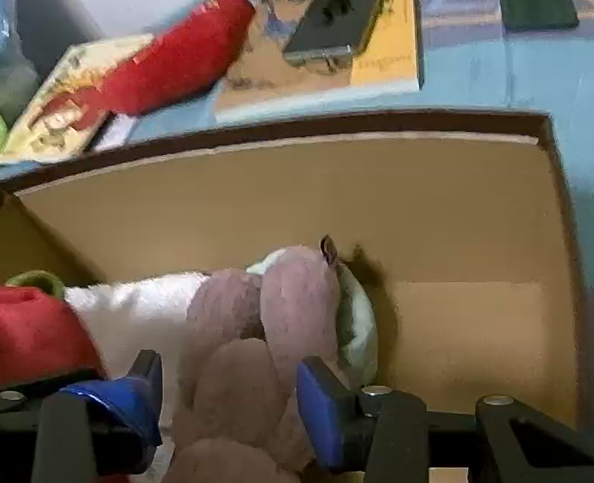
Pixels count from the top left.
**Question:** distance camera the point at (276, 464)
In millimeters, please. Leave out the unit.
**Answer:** 203

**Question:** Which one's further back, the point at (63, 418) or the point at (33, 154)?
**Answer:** point at (33, 154)

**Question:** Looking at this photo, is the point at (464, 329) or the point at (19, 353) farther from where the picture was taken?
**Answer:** point at (464, 329)

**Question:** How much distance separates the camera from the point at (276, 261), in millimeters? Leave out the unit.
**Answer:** 258

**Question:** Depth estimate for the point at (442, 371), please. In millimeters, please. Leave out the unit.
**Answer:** 254

